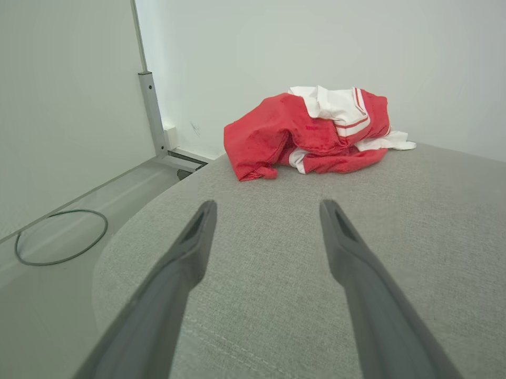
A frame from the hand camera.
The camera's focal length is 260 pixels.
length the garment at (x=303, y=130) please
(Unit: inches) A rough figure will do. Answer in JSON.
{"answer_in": 10}
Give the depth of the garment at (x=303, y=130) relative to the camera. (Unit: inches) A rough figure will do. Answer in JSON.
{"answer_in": 14}
